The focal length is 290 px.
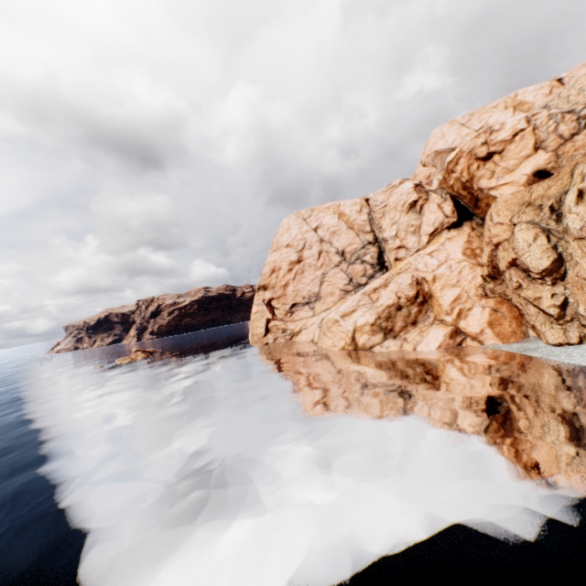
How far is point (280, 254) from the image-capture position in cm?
6744

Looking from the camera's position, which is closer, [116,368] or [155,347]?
[116,368]

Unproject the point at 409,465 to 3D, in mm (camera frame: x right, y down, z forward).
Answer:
(5323, 7870, 13359)

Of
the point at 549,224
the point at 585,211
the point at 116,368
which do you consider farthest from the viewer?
the point at 116,368

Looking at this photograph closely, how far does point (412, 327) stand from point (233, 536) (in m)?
29.0

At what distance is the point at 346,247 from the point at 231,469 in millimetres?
52255

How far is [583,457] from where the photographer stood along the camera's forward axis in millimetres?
11977

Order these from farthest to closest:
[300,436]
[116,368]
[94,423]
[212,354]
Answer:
1. [116,368]
2. [212,354]
3. [94,423]
4. [300,436]

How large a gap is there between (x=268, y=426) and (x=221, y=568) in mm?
9988

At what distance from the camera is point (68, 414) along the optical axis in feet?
102

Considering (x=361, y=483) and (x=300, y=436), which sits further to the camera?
(x=300, y=436)

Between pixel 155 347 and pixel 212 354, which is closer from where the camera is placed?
pixel 212 354

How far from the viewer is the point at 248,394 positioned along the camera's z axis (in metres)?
27.2

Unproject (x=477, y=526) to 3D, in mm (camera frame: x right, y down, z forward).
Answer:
(6139, 7785, 9750)

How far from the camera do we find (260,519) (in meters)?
11.7

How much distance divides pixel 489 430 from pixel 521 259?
1603cm

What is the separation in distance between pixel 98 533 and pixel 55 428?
66.8 ft

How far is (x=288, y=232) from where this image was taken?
6931 cm

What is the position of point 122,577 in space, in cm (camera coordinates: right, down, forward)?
(-597, 994, 1024)

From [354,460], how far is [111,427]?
71.0 feet

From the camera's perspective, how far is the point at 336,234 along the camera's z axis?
64000 mm

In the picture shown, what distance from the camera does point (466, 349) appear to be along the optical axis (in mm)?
29016

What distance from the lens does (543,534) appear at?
9.10 m
